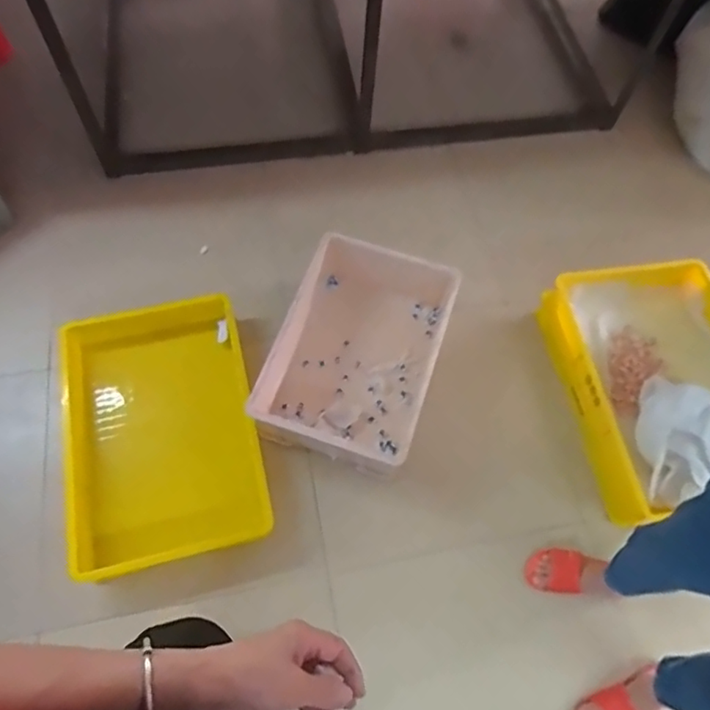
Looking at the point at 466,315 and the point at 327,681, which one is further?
the point at 466,315

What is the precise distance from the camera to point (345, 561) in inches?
51.39

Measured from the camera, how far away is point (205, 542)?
3.965 ft

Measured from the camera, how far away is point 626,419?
1.373 meters

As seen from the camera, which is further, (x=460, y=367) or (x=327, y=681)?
(x=460, y=367)

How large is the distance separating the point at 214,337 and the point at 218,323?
4.6cm

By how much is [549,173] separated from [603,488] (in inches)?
39.89

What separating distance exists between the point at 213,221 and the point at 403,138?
0.645 metres

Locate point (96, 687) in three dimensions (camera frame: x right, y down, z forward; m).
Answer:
(-0.170, 0.218, 0.374)

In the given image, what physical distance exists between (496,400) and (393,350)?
0.290m

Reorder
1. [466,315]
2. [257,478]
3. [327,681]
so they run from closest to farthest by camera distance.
[327,681]
[257,478]
[466,315]

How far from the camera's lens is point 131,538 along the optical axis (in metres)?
1.252

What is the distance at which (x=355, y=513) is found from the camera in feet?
4.340

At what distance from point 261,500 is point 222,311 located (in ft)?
1.778

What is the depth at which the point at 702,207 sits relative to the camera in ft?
5.805

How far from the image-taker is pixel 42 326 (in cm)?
170.6

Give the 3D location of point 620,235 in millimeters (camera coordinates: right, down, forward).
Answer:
(817, -370, 1756)

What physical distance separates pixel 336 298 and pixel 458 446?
1.656 ft

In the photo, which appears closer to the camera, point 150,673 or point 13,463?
point 150,673

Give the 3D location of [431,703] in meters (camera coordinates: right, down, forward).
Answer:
(0.164, 0.747, 1.220)

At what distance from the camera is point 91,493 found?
1.354m

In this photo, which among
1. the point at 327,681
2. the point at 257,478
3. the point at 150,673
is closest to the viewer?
the point at 150,673

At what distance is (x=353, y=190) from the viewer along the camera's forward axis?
1778 millimetres
